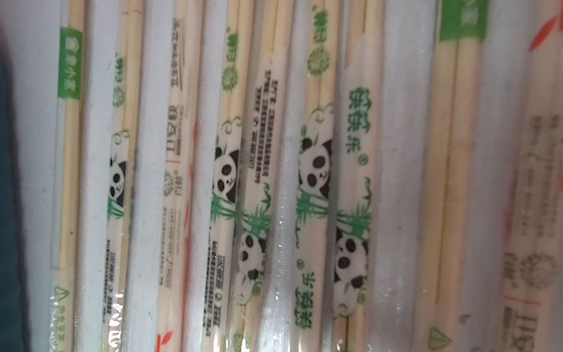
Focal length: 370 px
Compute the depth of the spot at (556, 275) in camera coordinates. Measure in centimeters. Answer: 11
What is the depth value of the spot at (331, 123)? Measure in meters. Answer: 0.13
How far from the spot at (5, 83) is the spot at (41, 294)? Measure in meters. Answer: 0.10
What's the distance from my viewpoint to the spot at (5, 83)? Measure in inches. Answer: 7
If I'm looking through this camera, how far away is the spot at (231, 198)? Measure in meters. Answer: 0.14
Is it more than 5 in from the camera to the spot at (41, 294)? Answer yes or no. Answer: Yes
